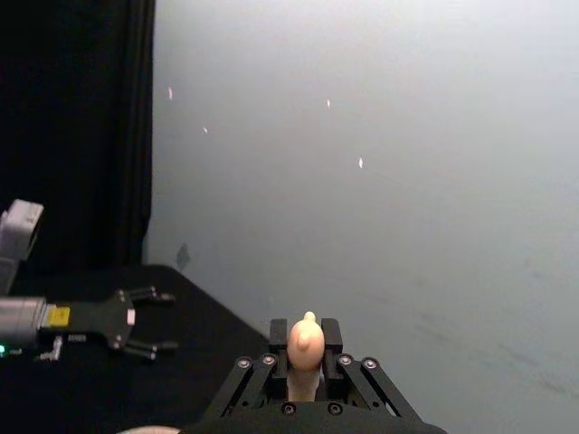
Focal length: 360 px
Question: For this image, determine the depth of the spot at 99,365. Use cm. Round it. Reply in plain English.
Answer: About 53 cm.

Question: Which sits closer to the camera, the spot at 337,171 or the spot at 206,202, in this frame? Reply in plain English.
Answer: The spot at 337,171 is in front.

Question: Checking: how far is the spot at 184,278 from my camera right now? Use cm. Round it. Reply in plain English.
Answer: It's roughly 90 cm from the lens.

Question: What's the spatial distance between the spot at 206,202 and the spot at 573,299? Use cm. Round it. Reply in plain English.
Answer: 68 cm

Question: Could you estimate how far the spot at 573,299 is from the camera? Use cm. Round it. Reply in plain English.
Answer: Its depth is about 36 cm.

